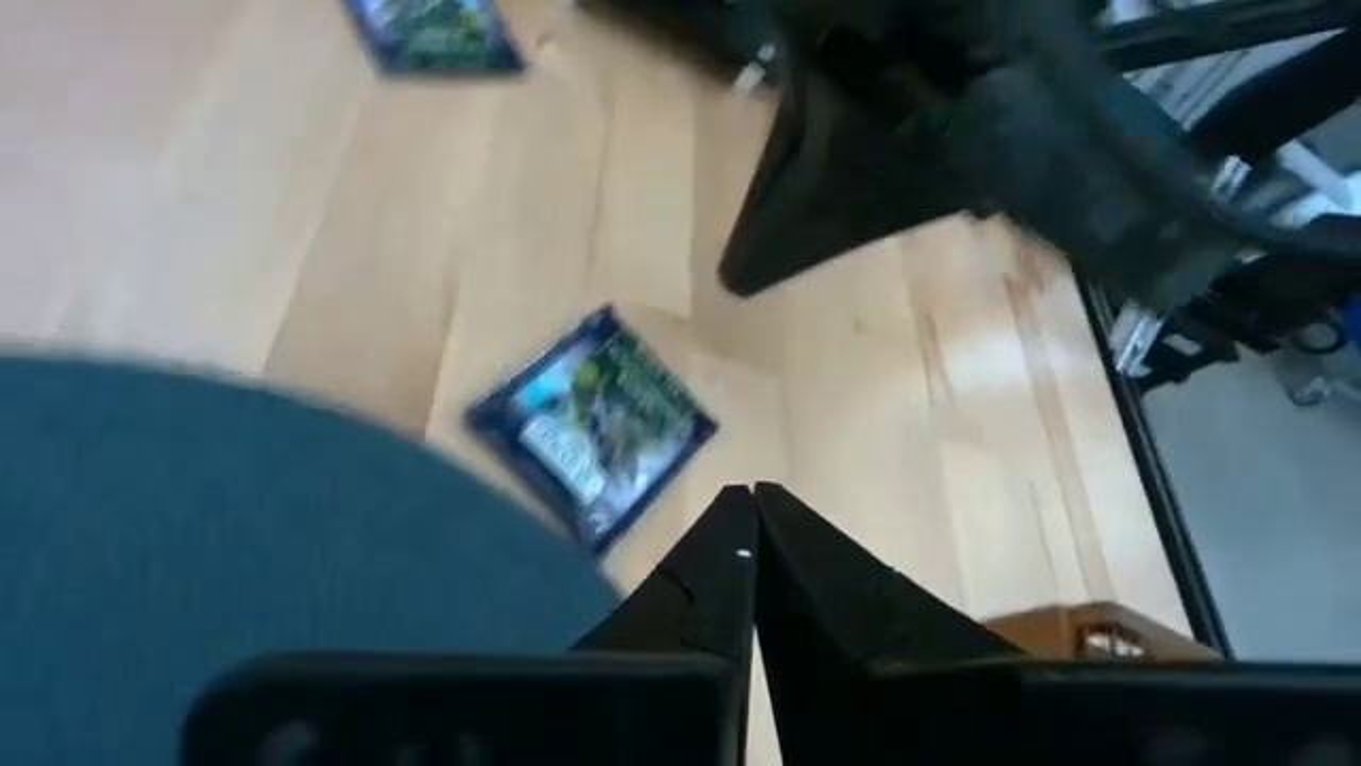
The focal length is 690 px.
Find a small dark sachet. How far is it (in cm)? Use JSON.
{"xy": [592, 424], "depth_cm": 24.4}
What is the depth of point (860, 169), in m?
0.190
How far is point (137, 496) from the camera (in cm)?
17.1
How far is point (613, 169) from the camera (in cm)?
30.8
